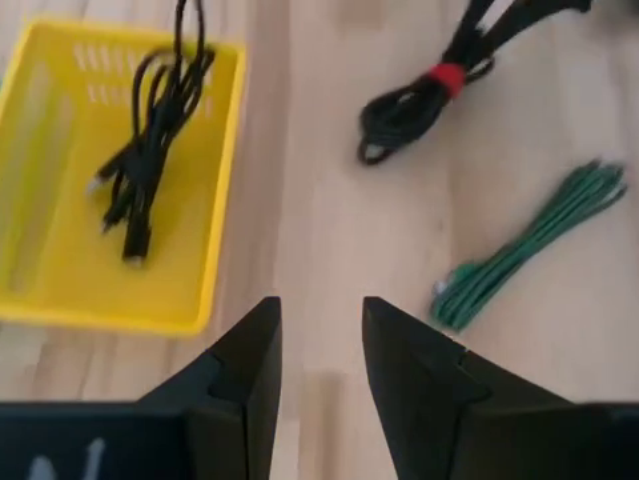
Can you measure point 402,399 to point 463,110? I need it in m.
They're about 0.274 metres apart.
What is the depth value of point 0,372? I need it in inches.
Somewhere near 8.0 inches.
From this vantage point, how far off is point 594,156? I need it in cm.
About 31.9 centimetres from the camera.
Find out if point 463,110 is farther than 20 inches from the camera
No.
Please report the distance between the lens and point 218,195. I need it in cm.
The depth is 19.8 centimetres.
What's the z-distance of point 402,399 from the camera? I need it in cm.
8.0 centimetres.
